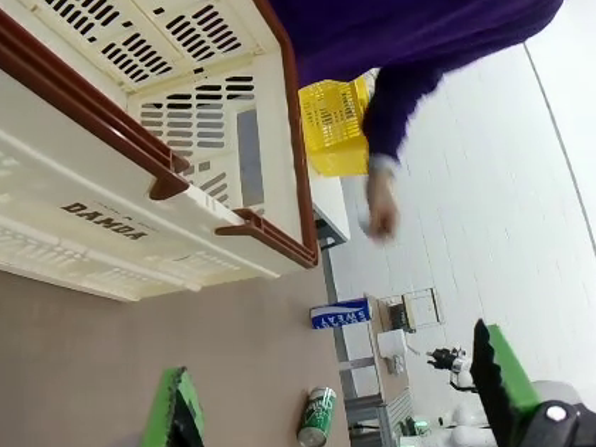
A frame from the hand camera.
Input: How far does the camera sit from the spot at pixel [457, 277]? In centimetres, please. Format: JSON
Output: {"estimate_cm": 400.3}
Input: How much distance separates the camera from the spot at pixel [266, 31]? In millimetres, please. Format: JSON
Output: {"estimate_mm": 502}
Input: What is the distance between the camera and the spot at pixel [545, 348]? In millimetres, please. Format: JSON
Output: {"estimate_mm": 3525}
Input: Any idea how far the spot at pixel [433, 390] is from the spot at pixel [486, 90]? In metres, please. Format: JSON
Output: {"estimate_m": 2.610}
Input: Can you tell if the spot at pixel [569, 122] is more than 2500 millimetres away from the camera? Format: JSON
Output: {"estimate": true}
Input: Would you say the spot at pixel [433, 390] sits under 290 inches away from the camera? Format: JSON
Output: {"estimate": true}
